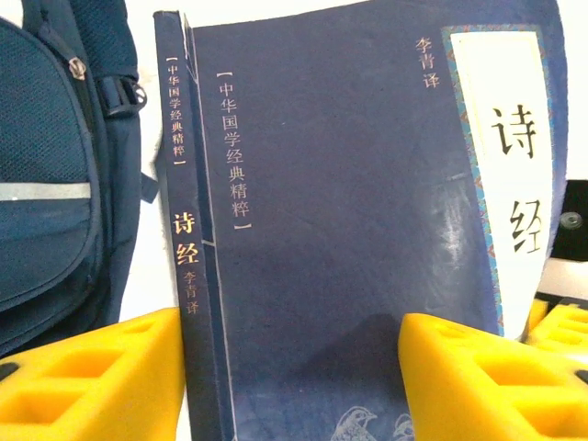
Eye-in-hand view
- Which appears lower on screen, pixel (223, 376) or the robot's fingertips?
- pixel (223, 376)
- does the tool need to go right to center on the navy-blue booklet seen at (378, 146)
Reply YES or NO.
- YES
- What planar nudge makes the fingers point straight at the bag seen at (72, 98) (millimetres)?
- left 145 millimetres, up 28 millimetres
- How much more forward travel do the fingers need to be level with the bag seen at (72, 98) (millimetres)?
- 164 millimetres
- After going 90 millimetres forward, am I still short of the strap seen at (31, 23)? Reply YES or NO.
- YES
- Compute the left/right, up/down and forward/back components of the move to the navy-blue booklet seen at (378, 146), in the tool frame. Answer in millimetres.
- right 25 millimetres, up 38 millimetres, forward 38 millimetres
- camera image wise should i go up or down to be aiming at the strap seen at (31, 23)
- up
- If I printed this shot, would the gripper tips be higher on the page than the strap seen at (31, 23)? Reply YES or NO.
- NO
